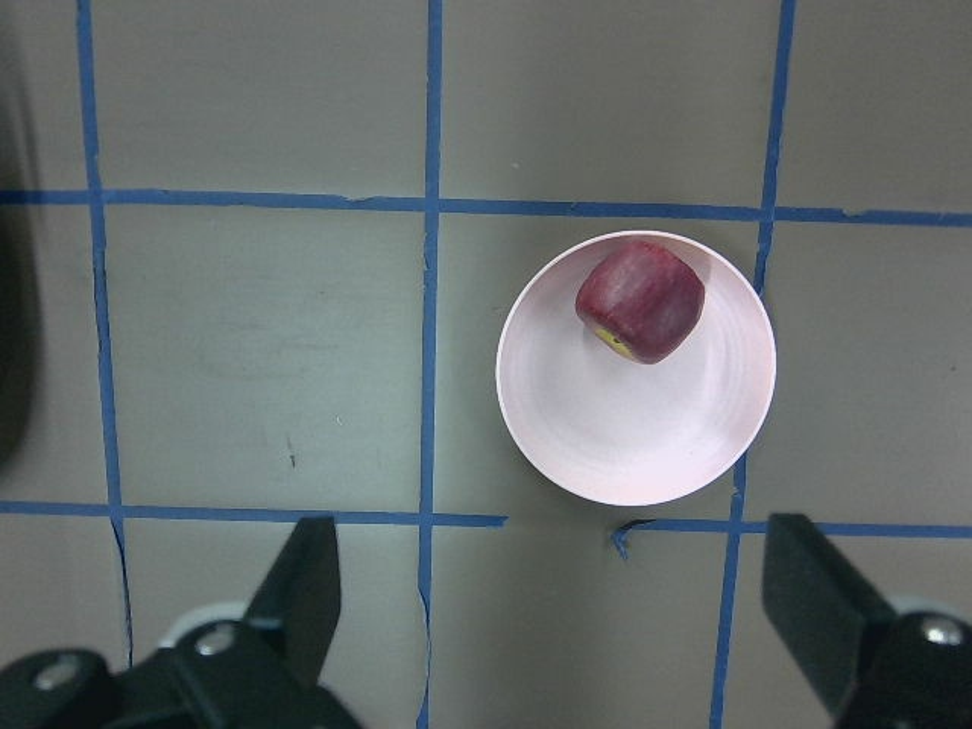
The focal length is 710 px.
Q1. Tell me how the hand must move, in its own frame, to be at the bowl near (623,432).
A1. Move 7.3 cm right, 8.8 cm down and 35.7 cm forward.

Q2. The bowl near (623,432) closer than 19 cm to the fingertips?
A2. No.

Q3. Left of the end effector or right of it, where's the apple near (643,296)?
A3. Right.

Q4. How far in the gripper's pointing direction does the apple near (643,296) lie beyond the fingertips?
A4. That'd be 29.1 cm.

